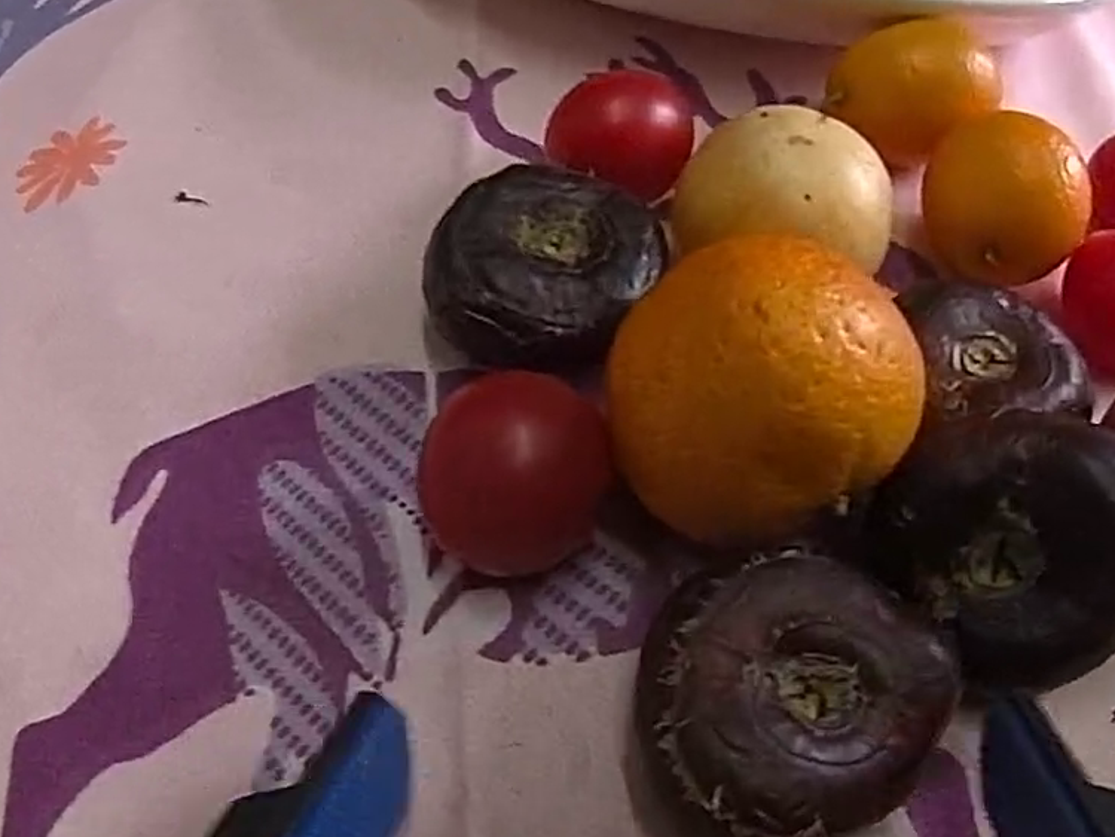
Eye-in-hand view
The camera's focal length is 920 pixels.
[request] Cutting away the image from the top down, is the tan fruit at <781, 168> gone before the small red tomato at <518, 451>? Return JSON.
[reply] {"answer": "yes"}
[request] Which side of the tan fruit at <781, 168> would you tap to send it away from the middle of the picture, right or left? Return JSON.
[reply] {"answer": "left"}
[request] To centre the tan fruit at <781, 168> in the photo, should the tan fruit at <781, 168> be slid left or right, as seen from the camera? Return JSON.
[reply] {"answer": "left"}
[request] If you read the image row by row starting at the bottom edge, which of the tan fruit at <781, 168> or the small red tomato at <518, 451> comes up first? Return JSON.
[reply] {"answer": "the small red tomato"}
